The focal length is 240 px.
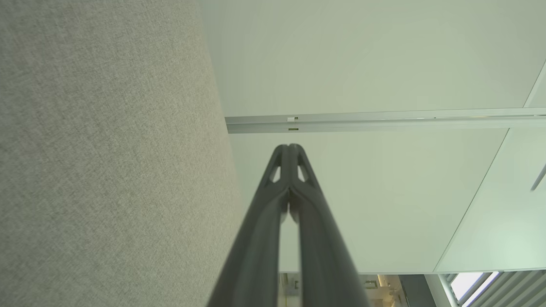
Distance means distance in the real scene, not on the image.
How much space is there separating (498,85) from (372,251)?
92.7cm

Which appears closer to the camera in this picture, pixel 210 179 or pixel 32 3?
pixel 32 3

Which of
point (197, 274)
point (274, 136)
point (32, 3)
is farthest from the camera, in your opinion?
point (274, 136)

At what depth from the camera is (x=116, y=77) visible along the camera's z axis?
0.606 ft

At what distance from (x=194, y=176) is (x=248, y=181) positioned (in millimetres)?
689

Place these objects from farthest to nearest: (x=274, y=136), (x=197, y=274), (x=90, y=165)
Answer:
(x=274, y=136), (x=197, y=274), (x=90, y=165)

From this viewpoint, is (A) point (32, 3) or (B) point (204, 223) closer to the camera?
(A) point (32, 3)

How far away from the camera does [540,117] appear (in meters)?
0.71

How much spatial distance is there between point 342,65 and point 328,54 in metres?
0.06

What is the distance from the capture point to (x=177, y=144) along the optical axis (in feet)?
0.90

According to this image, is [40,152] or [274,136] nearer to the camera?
[40,152]

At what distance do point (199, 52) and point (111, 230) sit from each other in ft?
0.86

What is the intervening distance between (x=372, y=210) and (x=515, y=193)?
0.61 metres

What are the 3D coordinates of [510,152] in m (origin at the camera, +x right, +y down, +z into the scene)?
(0.898, 0.000, 0.830)

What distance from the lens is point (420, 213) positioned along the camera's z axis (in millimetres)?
1049

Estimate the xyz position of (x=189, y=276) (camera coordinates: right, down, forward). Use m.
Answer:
(-0.101, 0.151, 0.300)

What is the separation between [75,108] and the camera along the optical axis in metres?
0.15

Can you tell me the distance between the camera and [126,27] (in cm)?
19.3

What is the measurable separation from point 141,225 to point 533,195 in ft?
4.70

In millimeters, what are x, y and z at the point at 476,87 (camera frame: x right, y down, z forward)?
(643, -209, 694)

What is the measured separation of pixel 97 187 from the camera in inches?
6.73

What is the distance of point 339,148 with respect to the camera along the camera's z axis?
2.861ft

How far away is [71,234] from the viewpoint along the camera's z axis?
0.504ft
